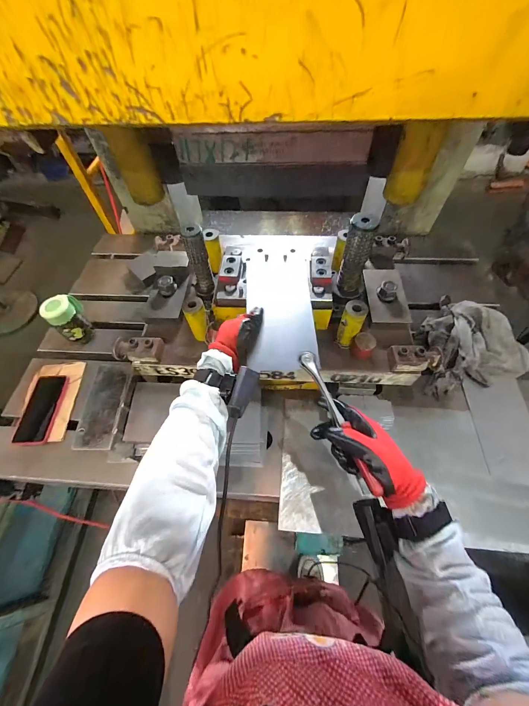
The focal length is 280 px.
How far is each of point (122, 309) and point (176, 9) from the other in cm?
84.4

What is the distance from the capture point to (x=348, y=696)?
0.20 meters

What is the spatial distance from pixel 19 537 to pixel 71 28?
1.60 m

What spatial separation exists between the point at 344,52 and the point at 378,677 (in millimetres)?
372

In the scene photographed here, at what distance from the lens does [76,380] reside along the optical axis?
0.70m

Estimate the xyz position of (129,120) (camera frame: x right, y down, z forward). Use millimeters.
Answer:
(-54, -92, 111)

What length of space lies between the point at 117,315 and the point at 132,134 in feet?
2.09

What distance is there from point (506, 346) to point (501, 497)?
13.32 inches

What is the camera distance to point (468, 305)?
685mm

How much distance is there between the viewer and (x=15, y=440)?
2.057 ft

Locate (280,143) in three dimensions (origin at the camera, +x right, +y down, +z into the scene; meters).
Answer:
(0.017, -0.231, 0.309)

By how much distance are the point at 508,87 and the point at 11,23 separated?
0.542ft

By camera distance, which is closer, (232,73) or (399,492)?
(232,73)

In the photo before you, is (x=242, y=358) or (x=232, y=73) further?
(x=242, y=358)

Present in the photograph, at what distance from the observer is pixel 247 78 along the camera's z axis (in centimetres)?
9.8

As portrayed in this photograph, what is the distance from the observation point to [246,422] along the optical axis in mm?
591

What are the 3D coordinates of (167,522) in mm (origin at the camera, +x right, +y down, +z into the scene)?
(-91, 159, 263)

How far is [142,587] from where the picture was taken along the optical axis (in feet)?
0.71

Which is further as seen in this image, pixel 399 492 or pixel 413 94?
pixel 399 492

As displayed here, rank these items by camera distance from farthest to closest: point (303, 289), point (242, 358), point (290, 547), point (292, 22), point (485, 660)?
point (290, 547), point (303, 289), point (242, 358), point (485, 660), point (292, 22)

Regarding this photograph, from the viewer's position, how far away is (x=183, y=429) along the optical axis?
34.4 centimetres

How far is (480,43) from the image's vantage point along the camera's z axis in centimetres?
8.7

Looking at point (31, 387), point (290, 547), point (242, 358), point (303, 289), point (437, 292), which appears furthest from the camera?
point (290, 547)
